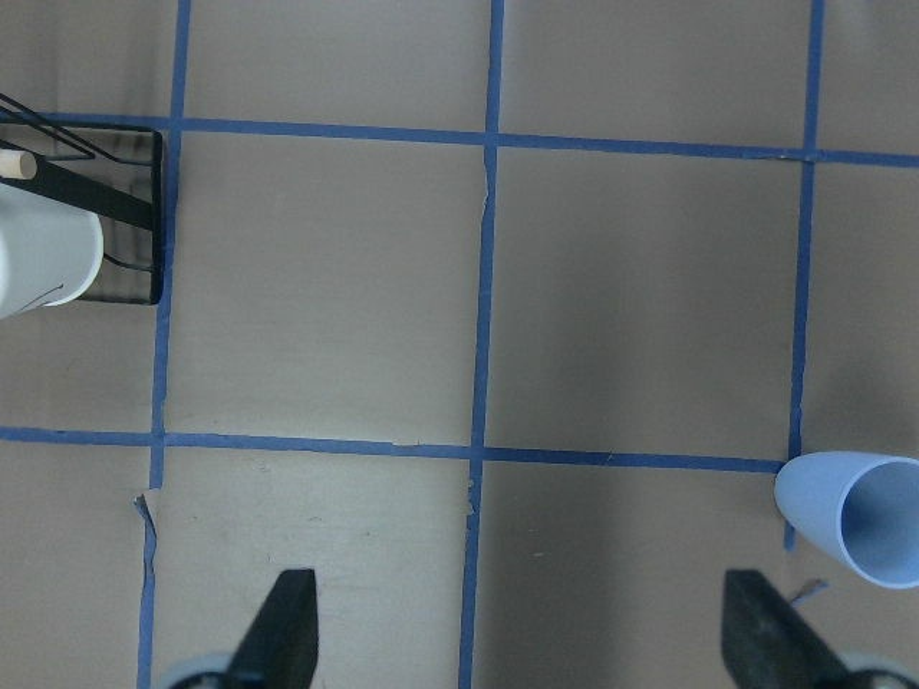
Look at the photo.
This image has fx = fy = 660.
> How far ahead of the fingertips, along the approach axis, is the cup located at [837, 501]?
9.5 inches from the fingertips.
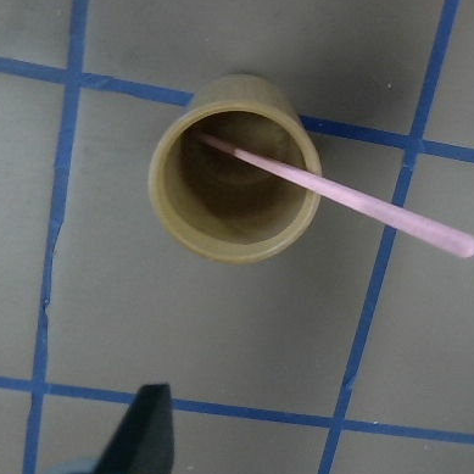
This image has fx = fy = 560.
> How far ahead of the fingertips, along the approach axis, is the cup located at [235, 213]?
7.1 inches from the fingertips.
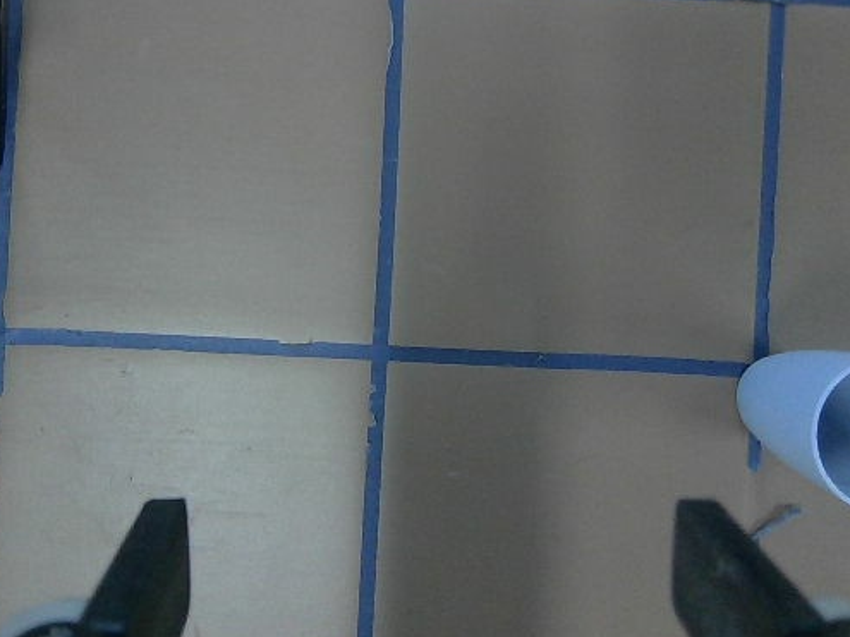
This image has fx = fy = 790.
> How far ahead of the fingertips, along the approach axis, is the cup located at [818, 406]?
9.4 inches from the fingertips.
